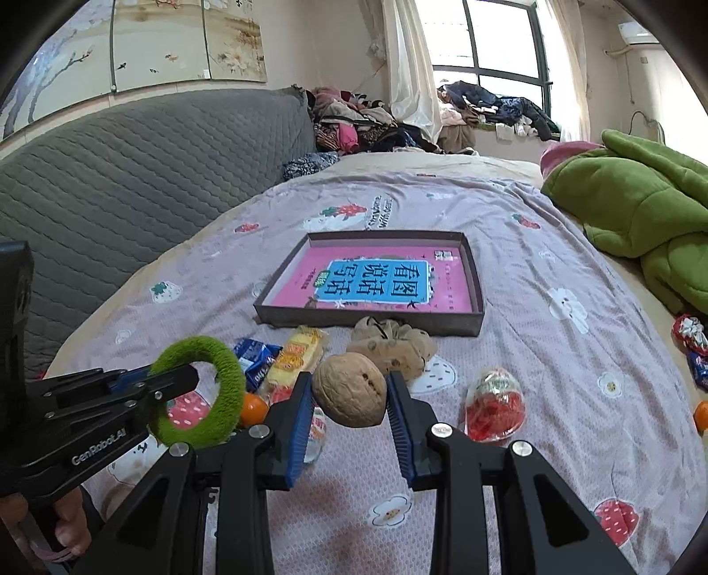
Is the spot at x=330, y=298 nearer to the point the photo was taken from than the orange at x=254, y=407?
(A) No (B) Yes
A

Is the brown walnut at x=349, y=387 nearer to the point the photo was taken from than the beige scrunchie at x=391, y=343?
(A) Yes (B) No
A

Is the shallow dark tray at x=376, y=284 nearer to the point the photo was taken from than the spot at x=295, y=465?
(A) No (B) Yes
A

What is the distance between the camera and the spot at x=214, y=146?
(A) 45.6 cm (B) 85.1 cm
B

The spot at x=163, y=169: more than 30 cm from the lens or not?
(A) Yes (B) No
A

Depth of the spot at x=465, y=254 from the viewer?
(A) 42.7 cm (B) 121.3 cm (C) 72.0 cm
A

